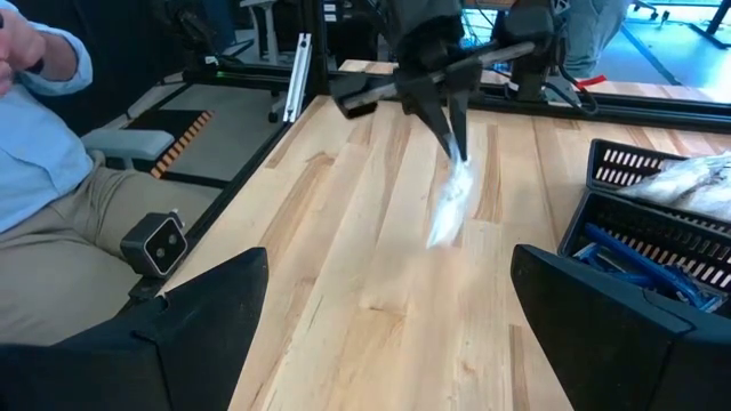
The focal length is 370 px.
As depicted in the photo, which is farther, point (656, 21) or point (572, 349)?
point (656, 21)

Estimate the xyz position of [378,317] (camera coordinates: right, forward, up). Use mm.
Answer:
(13, 327, -100)

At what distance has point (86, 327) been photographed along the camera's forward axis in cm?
57.1

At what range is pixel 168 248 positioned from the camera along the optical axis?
1.160 feet

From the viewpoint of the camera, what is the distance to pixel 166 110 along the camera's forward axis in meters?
2.549

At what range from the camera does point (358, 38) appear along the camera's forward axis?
5.669ft

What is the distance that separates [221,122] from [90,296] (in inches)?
79.51

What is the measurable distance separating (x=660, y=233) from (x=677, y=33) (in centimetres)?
457.2

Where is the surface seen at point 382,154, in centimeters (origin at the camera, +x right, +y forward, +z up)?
(2.6, 52.9, 6.9)

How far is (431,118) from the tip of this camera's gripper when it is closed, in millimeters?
227

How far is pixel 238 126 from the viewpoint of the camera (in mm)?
2395

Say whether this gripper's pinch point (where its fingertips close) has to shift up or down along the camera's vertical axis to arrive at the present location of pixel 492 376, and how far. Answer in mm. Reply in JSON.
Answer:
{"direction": "down", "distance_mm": 115}

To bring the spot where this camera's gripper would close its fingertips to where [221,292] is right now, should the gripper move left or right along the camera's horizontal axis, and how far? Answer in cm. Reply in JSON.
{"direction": "left", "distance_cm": 4.1}

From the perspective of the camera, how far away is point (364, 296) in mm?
346

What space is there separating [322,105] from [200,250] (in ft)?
1.167

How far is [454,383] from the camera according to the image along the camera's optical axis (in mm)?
284

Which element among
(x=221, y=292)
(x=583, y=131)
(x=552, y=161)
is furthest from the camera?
(x=583, y=131)

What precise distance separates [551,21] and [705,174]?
0.747 feet

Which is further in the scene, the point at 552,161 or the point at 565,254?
the point at 552,161

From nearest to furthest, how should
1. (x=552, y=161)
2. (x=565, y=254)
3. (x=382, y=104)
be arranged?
(x=565, y=254) < (x=552, y=161) < (x=382, y=104)

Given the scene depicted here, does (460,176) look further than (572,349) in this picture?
Yes

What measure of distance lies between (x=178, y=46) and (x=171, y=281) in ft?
1.685

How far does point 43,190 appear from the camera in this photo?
660 millimetres

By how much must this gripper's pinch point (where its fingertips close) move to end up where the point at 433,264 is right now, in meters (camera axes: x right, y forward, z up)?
(0.059, 0.265, -0.042)

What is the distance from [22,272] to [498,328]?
710mm

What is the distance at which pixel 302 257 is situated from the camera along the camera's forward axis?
15.07 inches

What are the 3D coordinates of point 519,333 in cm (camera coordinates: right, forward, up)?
(13.1, 31.4, -11.0)
